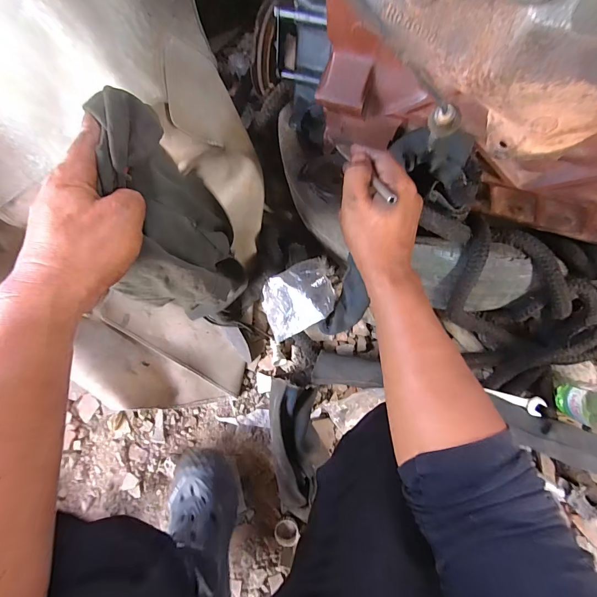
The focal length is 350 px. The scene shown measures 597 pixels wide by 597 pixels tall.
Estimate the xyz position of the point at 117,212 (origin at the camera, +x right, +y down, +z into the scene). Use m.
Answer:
(-0.117, -0.055, 0.228)

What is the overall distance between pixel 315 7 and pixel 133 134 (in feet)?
1.139

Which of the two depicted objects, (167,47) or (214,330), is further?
(214,330)

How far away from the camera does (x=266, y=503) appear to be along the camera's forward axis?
627mm

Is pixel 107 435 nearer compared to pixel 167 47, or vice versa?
pixel 167 47

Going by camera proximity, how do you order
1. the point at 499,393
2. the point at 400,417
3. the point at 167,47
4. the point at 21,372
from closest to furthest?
the point at 21,372 < the point at 400,417 < the point at 167,47 < the point at 499,393

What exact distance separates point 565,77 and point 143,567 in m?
0.495

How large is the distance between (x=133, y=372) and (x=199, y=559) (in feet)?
1.045

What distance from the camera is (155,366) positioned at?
0.657 meters

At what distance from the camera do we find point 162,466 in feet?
2.135

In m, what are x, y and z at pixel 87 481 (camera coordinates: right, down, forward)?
(-0.391, 0.340, 0.656)

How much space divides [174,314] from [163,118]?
0.343 metres

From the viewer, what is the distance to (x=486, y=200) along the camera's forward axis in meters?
0.539

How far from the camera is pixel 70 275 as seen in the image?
205mm

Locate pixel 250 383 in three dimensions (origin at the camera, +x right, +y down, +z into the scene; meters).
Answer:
(-0.089, 0.158, 0.662)

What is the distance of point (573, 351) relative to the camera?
0.560m

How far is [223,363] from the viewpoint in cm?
66.0

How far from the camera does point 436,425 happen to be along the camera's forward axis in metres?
0.275

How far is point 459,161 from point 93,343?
26.00 inches

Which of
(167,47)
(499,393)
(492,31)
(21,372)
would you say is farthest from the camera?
(499,393)

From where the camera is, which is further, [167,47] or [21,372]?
[167,47]

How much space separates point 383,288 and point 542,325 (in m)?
0.480

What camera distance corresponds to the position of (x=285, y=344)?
66.2 cm
